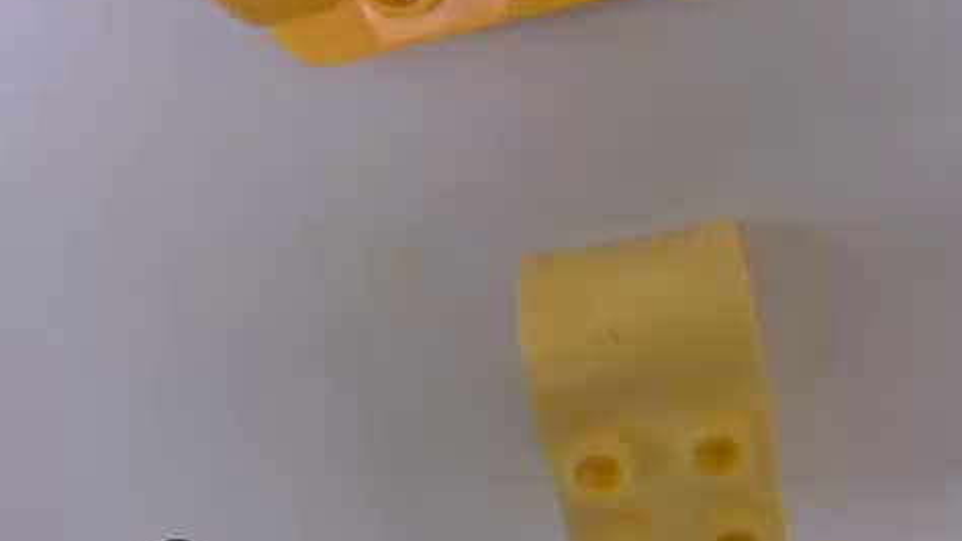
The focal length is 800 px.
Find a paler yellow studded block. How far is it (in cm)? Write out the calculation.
Pixel: (638, 331)
Edge pixels: (540, 428), (766, 391)
Size in pixels = sqrt((766 - 540)**2 + (428 - 391)**2) = 229 px
True size ~ 3.1 cm
Distance from the camera = focal length * true size / size in pixels = 800 * 3.1 / 229 = 10.8 cm
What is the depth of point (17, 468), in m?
0.14
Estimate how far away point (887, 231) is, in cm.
11.7
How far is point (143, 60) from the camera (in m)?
0.11
